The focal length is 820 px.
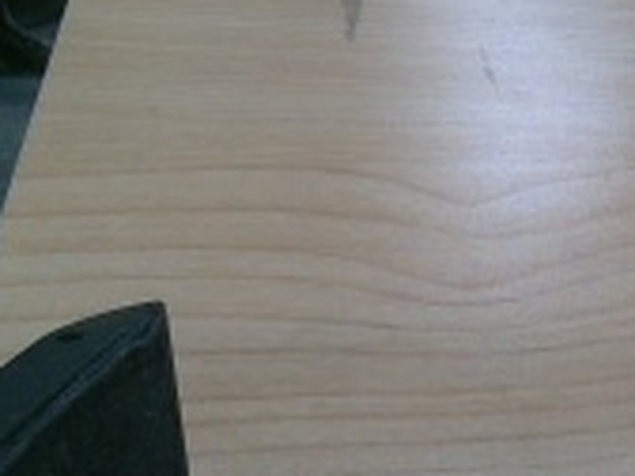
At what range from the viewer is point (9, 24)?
1541 mm

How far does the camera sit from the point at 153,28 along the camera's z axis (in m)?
0.228

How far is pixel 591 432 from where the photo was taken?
0.134 metres

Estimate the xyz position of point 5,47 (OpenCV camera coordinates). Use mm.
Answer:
(-491, -304, 1505)

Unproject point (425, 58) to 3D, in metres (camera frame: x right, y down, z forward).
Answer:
(0.029, -0.047, 0.219)

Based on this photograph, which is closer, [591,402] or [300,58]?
[591,402]

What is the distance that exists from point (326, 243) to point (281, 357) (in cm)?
3.0

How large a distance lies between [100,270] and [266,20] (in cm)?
9.6

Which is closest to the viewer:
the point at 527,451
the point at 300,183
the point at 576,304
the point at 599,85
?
the point at 527,451

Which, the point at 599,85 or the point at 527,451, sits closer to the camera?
the point at 527,451

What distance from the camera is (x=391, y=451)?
0.134 metres

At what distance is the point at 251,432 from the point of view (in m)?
0.137

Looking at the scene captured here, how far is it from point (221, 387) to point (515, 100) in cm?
10.9

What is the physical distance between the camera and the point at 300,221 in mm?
175

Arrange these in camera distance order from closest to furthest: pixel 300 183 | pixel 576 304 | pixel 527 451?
1. pixel 527 451
2. pixel 576 304
3. pixel 300 183

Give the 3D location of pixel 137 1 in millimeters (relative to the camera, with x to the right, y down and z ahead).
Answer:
(-45, -62, 238)

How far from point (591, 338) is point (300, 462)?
60mm

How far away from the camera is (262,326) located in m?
0.154

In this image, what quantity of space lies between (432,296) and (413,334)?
0.034ft

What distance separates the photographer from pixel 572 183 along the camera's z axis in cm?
18.3

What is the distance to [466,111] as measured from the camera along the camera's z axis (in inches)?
7.99

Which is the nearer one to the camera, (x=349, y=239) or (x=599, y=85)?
(x=349, y=239)

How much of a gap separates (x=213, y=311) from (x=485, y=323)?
1.98 inches
